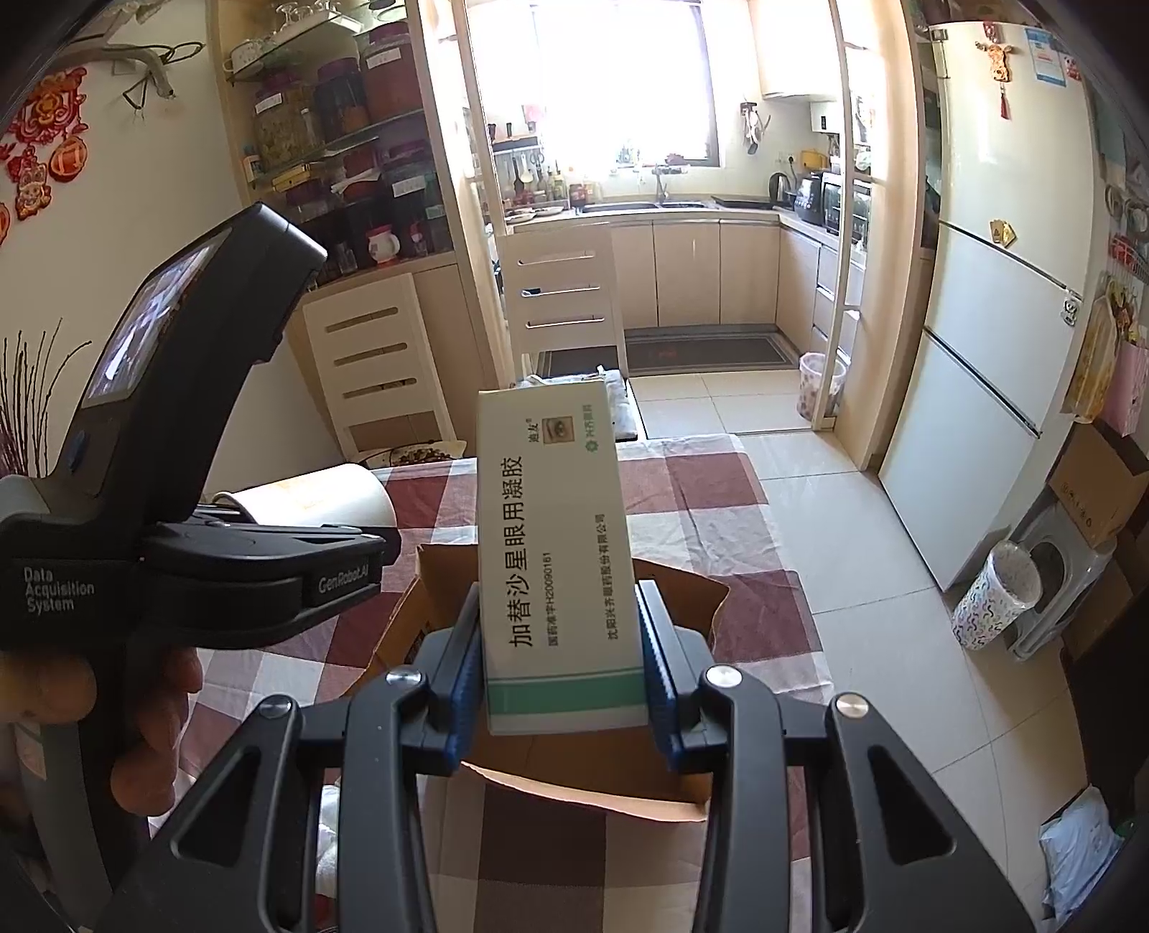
camera depth of the white-and-green eye-gel carton - 0.099 metres.
the white-and-green eye-gel carton est. width - 0.035 metres.
sensor-to-cardboard box near (616,769) distance - 0.311 metres.
